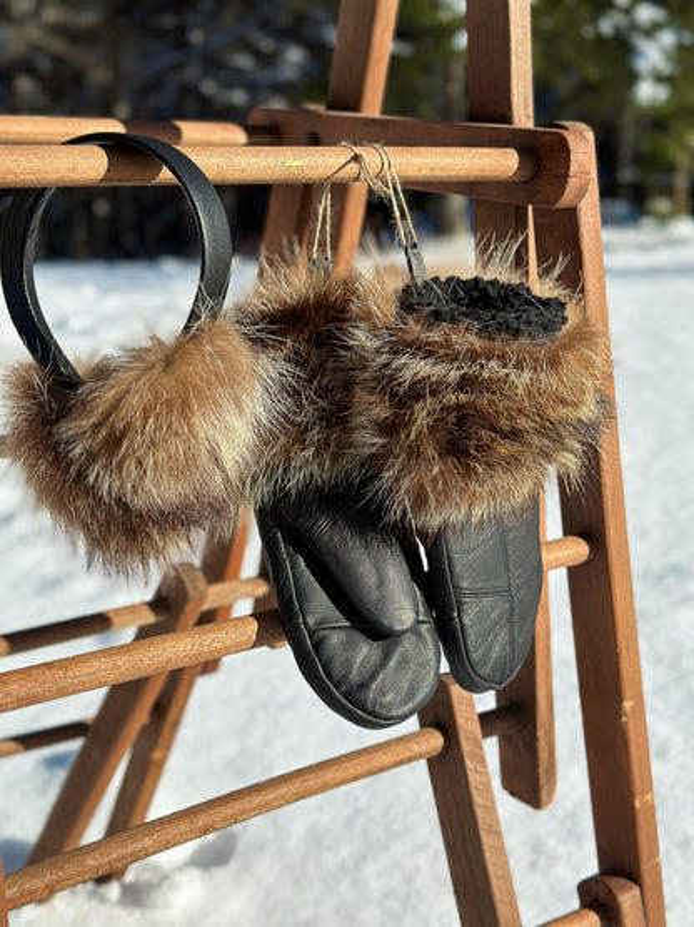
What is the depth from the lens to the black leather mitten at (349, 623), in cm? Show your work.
Opposite edges: (299, 493), (389, 727)
True size across the line of sight ≈ 20.3 cm
Size in the image = √((389 - 299)² + (727 - 493)²) = 251 px
Focal length ≈ 980 px
Distance from the camera = focal length × true size / size in the image = 980 × 20.3 / 251 = 79.3 cm
